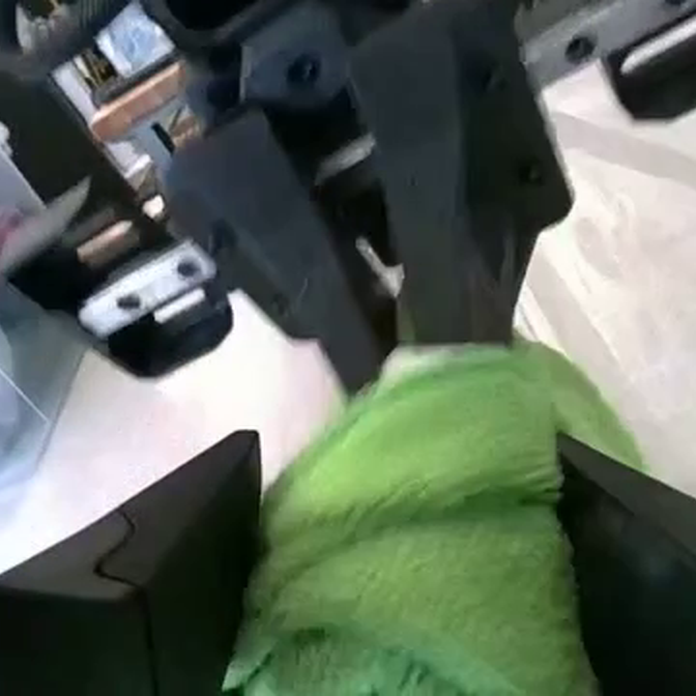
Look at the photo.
The distance from the fingertips to the lime green towel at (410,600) is 0.04 m.
